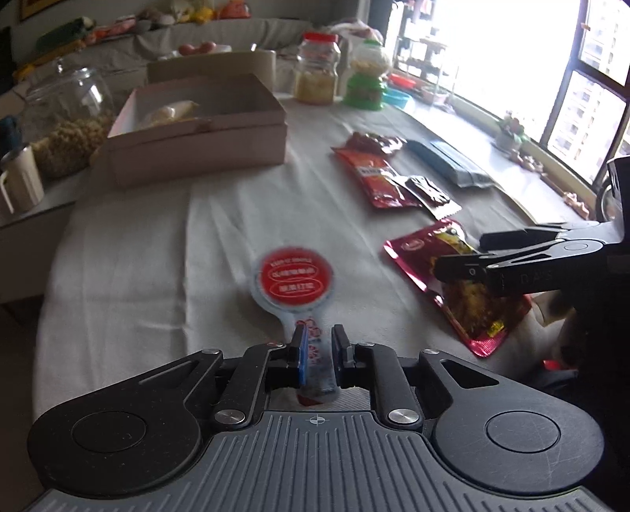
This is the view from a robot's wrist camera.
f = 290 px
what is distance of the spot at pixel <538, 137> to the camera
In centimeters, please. ~208.2 centimeters.
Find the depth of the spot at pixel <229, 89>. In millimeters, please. ~401 millimeters.
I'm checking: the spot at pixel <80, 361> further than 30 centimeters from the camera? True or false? False.
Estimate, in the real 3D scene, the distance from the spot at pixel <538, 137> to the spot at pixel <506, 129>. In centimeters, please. ~41.6 centimeters.
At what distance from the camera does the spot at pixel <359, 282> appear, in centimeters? ~22.0 centimeters.
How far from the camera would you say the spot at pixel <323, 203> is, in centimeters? ~28.5 centimeters.
